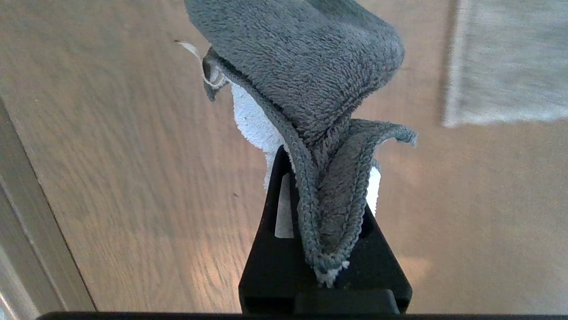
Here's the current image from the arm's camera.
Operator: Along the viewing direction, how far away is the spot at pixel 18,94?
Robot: Around 25.5 cm
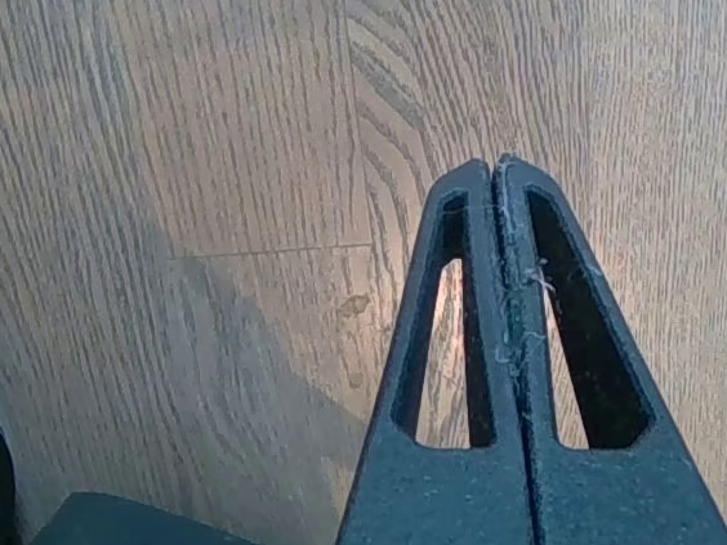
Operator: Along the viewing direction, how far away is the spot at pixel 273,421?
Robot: Around 55.2 cm
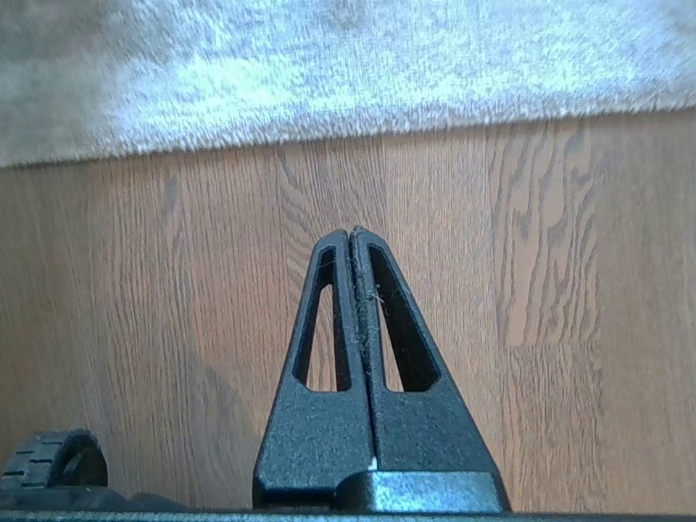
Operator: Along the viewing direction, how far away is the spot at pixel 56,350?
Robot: Around 56.9 cm
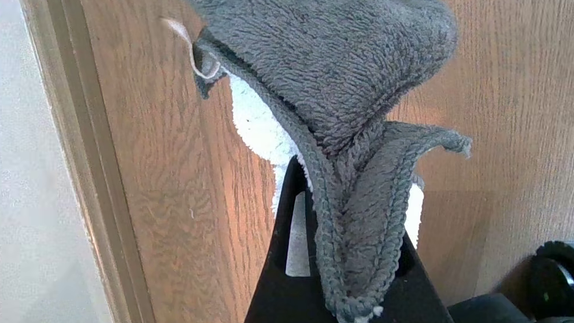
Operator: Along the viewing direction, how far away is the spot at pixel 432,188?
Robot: Around 49.9 cm
